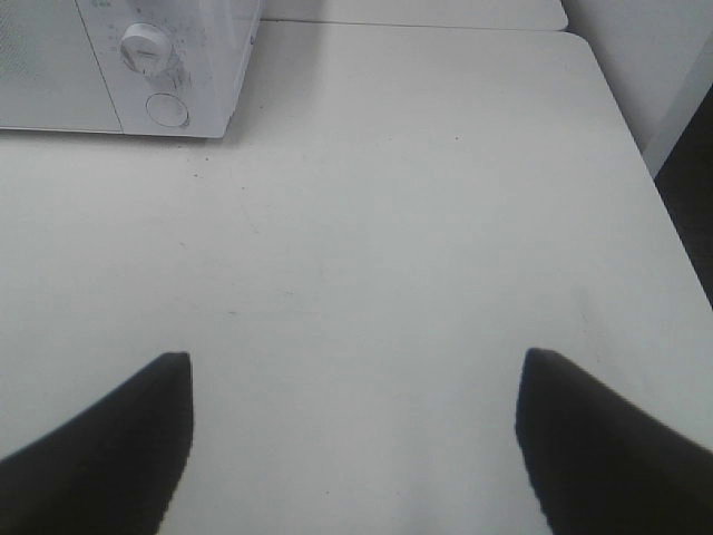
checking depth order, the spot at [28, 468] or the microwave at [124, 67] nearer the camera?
spot at [28, 468]
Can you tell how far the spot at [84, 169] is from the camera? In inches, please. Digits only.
19.8
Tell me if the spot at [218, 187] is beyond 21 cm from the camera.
Yes.
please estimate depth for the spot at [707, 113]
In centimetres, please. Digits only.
54.3
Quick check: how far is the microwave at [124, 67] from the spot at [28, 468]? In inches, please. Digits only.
17.7
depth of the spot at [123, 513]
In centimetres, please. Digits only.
8.6
